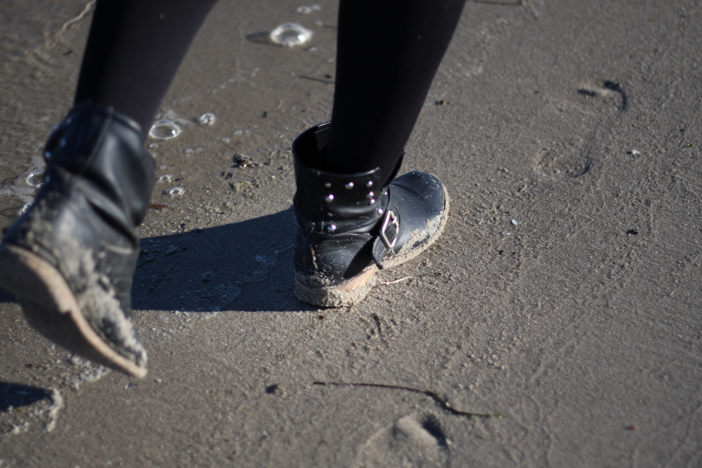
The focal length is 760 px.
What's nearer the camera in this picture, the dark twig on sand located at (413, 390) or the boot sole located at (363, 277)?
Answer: dark twig on sand
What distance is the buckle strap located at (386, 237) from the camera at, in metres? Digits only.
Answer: 1.025
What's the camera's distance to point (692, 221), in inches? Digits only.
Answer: 43.7
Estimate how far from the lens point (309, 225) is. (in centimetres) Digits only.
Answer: 96.1
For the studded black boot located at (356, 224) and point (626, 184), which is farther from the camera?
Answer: point (626, 184)
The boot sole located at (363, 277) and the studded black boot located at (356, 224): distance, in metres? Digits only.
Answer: 0.088
